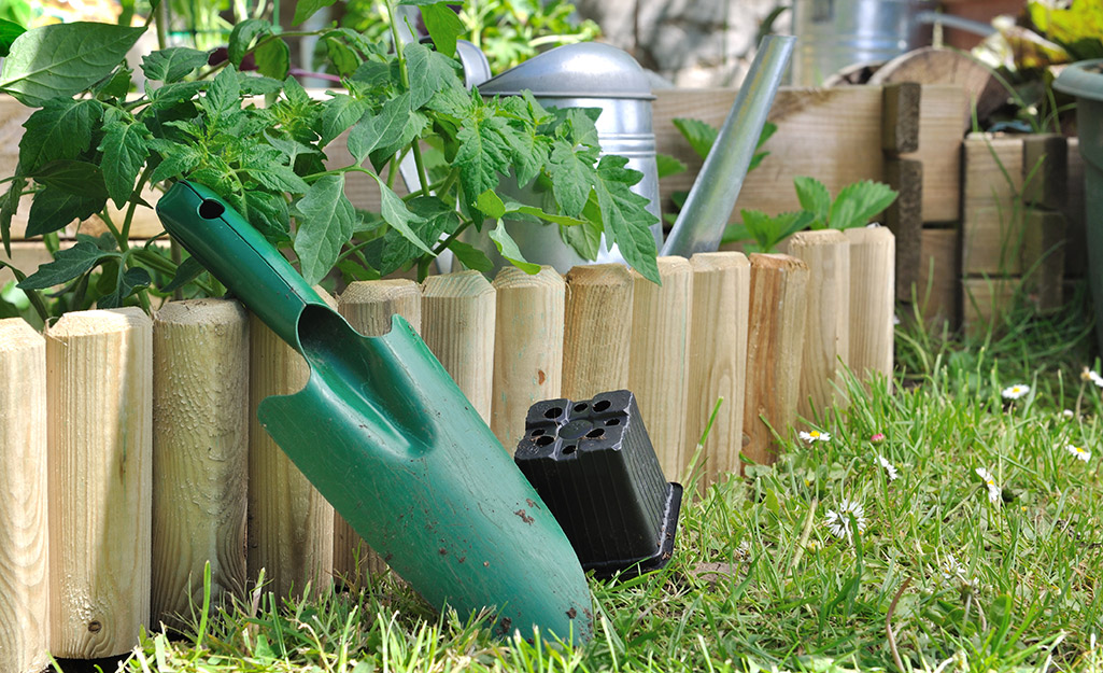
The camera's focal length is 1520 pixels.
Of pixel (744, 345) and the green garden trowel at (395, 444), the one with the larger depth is pixel (744, 345).
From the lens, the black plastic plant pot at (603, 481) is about 76.7 cm away.
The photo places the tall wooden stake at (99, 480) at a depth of 74.3 cm.
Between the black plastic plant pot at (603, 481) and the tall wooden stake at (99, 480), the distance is 24.7 cm.
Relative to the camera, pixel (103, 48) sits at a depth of 78.8 cm.
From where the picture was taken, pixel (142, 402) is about 75.1 cm away.
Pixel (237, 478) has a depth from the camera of 78.1 cm.
